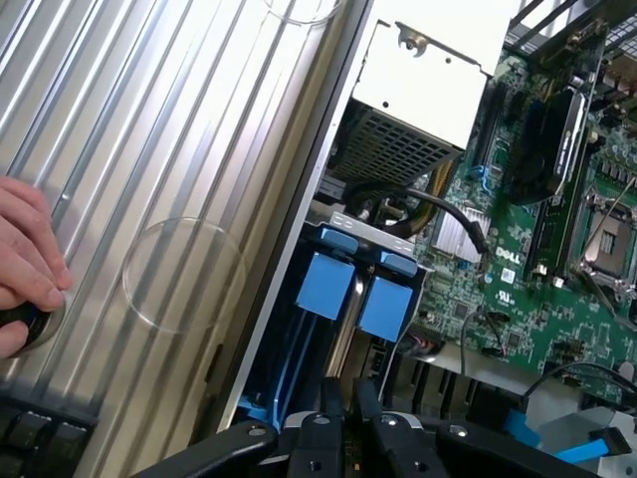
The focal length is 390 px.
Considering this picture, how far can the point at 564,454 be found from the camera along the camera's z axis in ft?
0.720

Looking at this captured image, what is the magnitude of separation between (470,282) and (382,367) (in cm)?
19.1

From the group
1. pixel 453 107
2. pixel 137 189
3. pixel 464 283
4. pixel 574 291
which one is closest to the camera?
pixel 453 107

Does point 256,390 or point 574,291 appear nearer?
point 256,390

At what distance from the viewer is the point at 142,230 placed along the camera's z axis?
318mm

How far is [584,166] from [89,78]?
460mm

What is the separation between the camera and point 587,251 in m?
0.375

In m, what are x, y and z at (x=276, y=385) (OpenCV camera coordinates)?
(-0.021, 0.071, 0.196)

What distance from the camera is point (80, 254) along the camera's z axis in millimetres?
306

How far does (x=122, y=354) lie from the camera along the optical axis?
1.001 feet

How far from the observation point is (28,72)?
31.1 cm

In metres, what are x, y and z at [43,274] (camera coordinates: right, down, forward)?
(-0.183, 0.021, 0.259)

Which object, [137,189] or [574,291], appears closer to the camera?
[137,189]

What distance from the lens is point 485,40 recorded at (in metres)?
0.199

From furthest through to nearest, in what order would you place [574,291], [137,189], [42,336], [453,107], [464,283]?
[574,291], [464,283], [137,189], [42,336], [453,107]

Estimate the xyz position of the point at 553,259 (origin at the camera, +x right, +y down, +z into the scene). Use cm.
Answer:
(20.4, 1.4, 33.6)

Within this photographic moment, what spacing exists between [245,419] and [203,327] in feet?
0.444

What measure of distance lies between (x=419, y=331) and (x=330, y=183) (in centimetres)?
18.3

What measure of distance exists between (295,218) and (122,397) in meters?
0.236

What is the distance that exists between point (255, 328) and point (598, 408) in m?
0.275

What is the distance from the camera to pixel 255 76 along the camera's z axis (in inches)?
13.83

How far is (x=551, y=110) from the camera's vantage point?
325 millimetres

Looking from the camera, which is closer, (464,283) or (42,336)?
(42,336)
